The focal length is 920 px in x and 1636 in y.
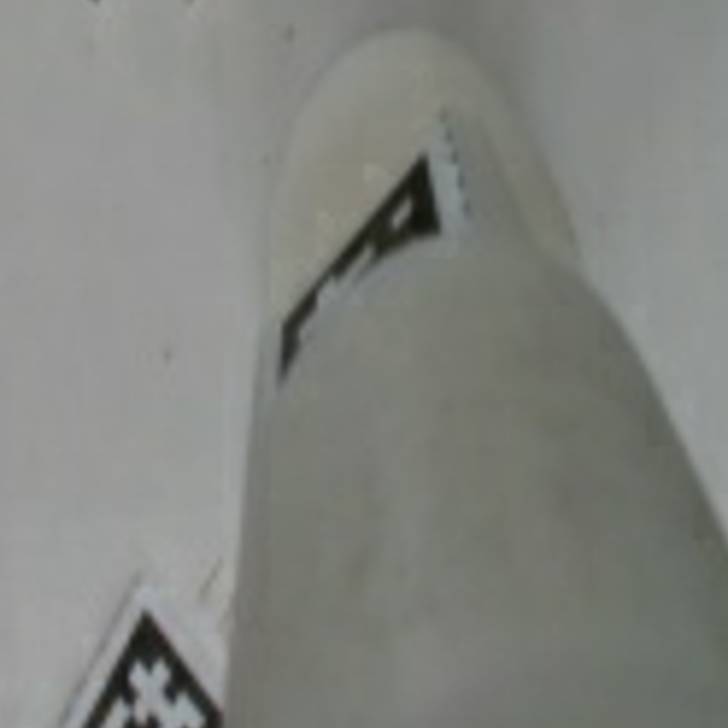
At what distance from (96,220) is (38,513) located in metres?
0.030

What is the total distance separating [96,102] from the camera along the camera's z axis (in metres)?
0.137

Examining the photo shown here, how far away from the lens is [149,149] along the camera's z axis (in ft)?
0.455

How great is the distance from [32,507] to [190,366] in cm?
2.9

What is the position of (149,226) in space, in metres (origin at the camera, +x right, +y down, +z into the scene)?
(-0.033, -0.012, 0.141)

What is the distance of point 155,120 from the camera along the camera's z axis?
138mm

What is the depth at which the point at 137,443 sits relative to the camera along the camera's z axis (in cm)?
14.8

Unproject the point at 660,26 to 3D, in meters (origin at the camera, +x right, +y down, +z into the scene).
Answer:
(0.044, -0.028, 0.139)

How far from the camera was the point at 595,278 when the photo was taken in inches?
5.75

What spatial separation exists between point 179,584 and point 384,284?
8.3cm

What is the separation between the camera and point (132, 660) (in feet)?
0.508

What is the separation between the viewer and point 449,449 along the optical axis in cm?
6.2

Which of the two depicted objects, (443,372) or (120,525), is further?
(120,525)

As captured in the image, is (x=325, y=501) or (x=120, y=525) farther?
(x=120, y=525)

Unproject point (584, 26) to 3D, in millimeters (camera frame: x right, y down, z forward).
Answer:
(33, -28, 138)

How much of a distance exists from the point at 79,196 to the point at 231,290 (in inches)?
0.97

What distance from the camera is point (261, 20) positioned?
0.136 meters

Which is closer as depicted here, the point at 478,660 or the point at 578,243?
the point at 478,660

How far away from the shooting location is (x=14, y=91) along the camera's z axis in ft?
0.446

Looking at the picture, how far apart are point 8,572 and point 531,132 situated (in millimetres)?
93

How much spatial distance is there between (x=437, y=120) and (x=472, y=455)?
5.0 centimetres
